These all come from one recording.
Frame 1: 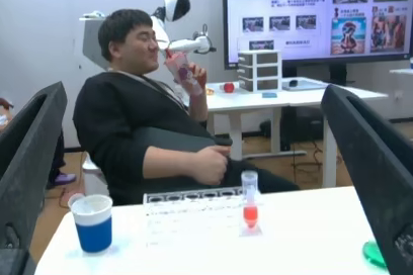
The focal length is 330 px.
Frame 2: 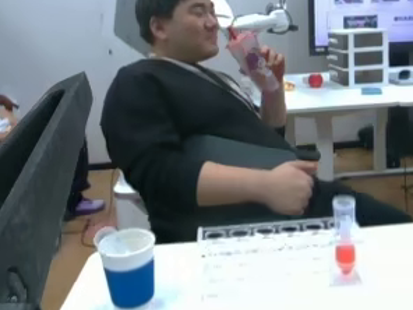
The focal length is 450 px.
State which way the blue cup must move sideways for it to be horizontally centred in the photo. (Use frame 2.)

right

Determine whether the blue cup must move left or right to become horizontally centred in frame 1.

right

